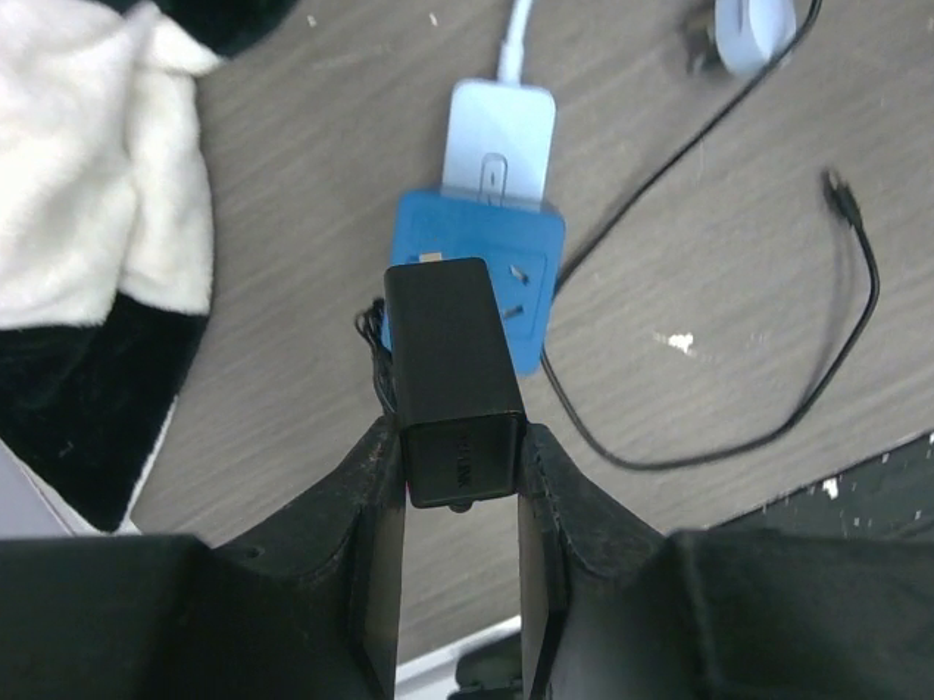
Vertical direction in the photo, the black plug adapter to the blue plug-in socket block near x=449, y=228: up.
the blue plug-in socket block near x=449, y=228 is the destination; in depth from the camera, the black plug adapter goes farther
